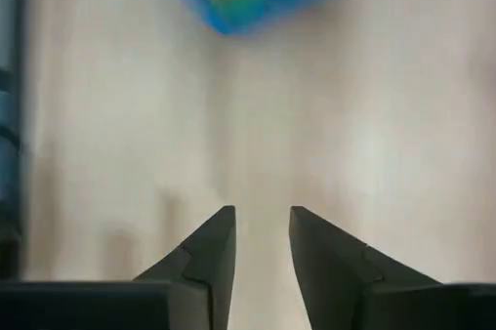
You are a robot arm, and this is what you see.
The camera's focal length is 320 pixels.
What is the depth gap between the gripper fingertips and the bin near column 252, row 5, along the approach direction only? Use mm.

140 millimeters

Robot, how far up or down in your own frame do you need to shift to line up with the bin near column 252, row 5? Use mm.

up 80 millimeters

